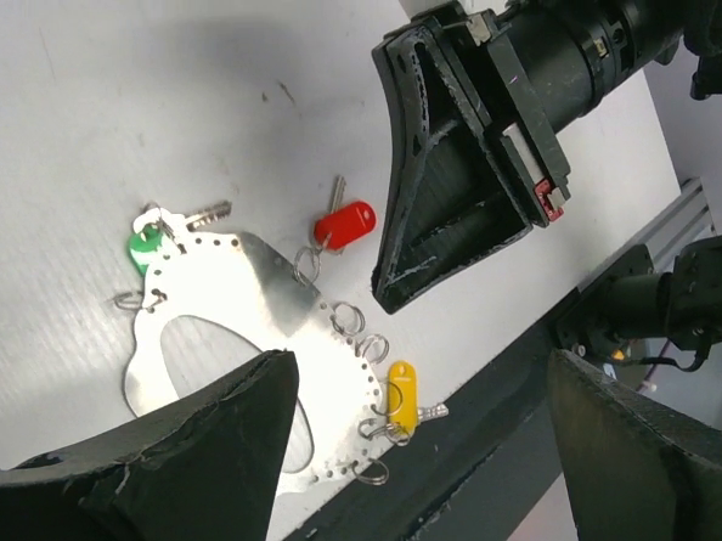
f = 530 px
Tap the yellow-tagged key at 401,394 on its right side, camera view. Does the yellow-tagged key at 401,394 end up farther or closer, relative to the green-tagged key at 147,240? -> closer
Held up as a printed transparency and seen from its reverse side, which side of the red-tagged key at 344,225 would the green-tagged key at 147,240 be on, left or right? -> right
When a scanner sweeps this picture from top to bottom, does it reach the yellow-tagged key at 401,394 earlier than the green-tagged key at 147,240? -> no
